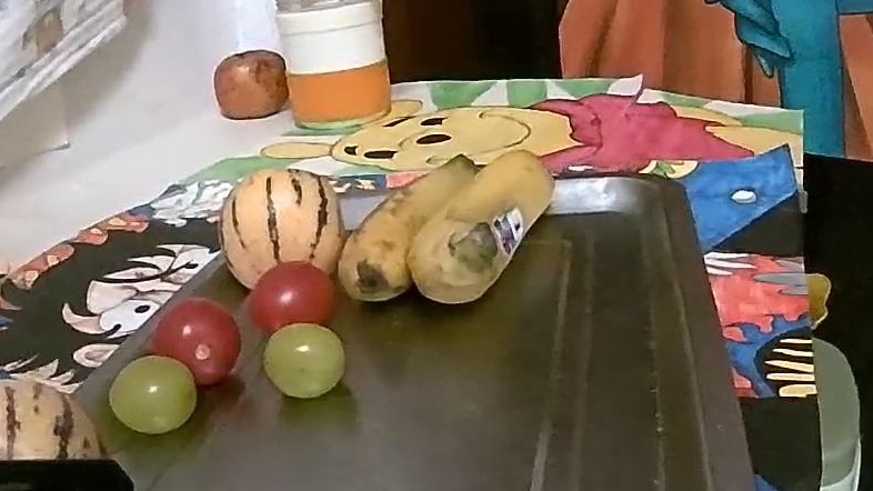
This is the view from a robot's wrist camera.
(1) In the real world, how wide is the green fruit at [307, 358]? Answer in a sentence.
Solution: That'd be about 26 millimeters.
(2) Between the red fruit at [196, 332] and the green fruit at [307, 358], what's the distance? Tell me briefly.
Solution: 41 millimeters
(3) Checking: how far is the red fruit at [196, 332] from my camera right now? Answer in a sentence.
Solution: It's roughly 270 millimeters from the lens.
(4) How far into the scene is the green fruit at [307, 358], counting from the camera? Answer in a sentence.
Solution: The depth is 258 millimeters.
